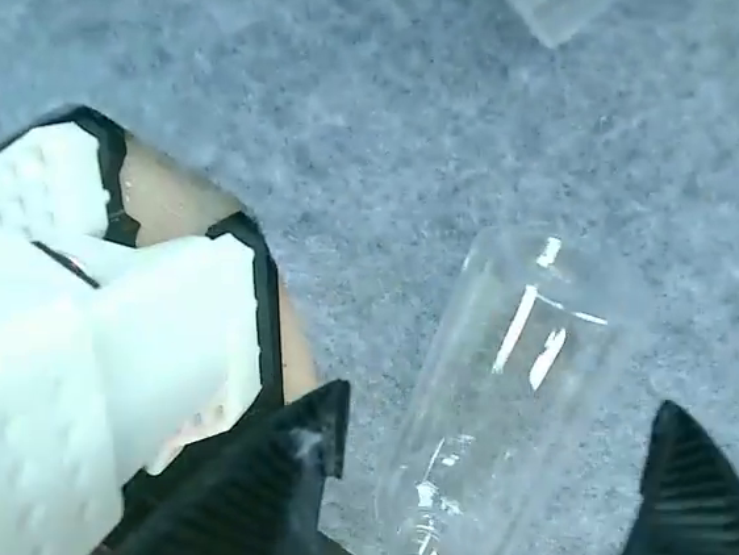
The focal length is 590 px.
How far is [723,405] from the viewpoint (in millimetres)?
150

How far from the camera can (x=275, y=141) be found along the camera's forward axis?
159mm

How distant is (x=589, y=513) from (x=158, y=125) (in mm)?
166

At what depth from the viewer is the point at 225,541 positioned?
0.084 m

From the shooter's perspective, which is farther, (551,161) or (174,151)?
(174,151)

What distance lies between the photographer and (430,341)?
0.550 feet

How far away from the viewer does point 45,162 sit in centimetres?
16.8

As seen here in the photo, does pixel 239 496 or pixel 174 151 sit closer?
pixel 239 496

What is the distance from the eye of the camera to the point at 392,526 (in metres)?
0.197

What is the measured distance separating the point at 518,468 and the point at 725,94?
113mm

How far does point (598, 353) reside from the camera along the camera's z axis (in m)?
0.154

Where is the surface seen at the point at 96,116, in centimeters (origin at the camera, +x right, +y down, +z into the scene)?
(-7.6, -4.5, 17.1)

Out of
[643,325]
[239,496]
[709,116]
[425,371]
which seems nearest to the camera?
[239,496]

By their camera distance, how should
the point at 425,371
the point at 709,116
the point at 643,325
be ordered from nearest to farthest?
the point at 709,116
the point at 643,325
the point at 425,371

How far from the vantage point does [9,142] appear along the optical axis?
0.573 feet

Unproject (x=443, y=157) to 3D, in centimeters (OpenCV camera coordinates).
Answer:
(1.9, -3.0, 14.8)

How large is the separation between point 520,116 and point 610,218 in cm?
3.3

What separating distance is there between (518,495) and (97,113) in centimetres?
16.5

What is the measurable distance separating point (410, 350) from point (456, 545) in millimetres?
72

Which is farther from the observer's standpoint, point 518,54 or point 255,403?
point 255,403

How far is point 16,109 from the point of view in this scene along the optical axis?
0.176 m

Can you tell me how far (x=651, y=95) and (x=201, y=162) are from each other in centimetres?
11.5

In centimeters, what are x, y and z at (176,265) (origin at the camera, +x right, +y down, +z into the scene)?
(-4.8, -0.3, 15.1)
